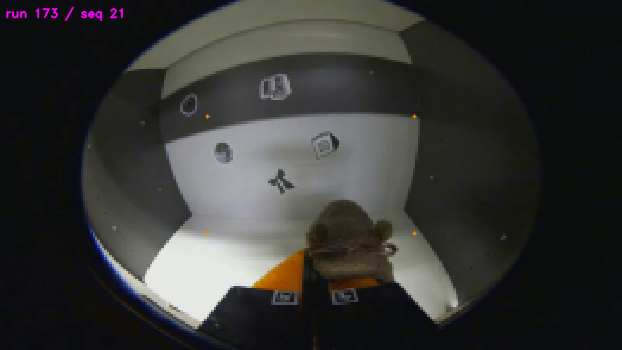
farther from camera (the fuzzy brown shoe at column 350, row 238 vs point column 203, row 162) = point column 203, row 162
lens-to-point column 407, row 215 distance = 27.1 centimetres
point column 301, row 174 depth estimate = 25.8 centimetres
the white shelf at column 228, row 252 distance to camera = 21.1 centimetres
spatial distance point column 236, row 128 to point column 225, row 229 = 22.5 centimetres
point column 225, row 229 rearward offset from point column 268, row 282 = 19.3 centimetres
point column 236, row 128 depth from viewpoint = 22.2 centimetres
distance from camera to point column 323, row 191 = 27.3 centimetres
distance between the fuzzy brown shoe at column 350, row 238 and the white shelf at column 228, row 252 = 21.6 centimetres
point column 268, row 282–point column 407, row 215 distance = 30.0 centimetres
